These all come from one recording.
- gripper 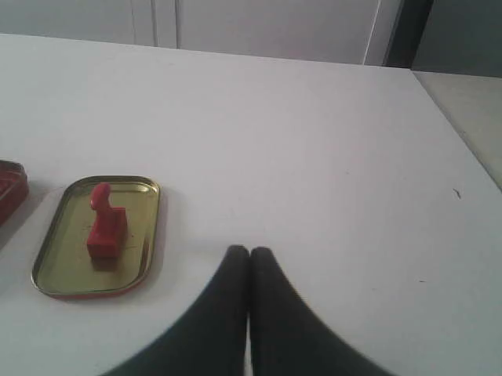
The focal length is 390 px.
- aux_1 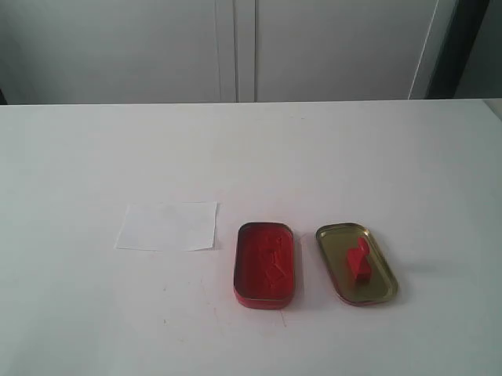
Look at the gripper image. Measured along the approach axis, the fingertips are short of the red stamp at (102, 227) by 183 millimetres.
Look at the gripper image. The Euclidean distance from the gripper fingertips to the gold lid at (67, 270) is 244 millimetres.
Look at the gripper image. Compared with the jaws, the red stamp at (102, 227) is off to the left.
